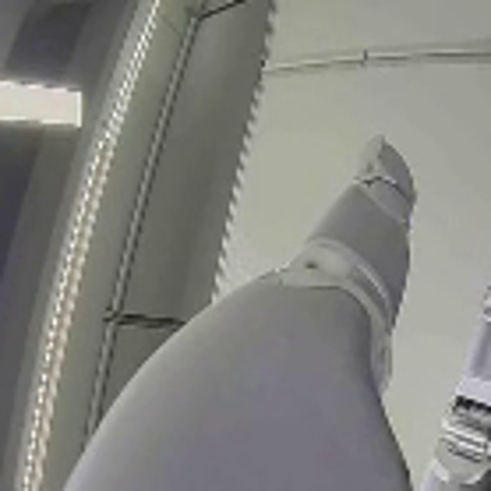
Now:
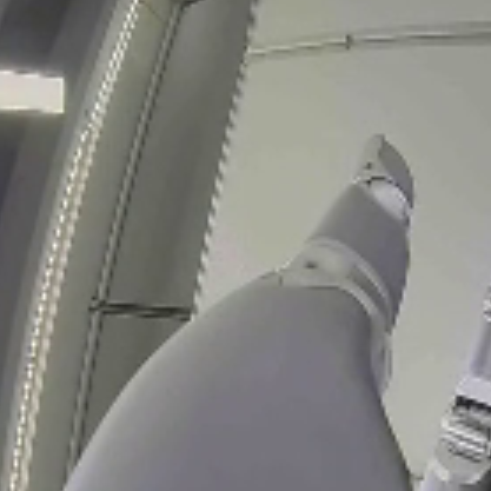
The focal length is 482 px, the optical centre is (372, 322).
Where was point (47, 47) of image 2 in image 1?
[65, 58]
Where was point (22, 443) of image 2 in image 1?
[35, 452]
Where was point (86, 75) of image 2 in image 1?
[103, 86]
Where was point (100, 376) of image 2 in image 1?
[114, 387]
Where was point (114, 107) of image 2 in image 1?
[131, 117]
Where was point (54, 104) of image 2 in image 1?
[71, 115]
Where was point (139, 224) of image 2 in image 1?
[154, 236]
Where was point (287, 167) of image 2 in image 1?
[304, 184]
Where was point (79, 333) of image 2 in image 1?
[93, 343]
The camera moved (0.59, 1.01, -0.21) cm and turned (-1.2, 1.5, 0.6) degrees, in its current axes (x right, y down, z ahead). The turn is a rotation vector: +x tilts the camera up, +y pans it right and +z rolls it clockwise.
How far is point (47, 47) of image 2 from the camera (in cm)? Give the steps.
In image 1: (65, 58)
Lens distortion: too large to triangulate
Depth ≈ 144.6 cm
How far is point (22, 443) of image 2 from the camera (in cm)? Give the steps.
In image 1: (35, 452)
Lens distortion: too large to triangulate
Depth ≈ 128.3 cm
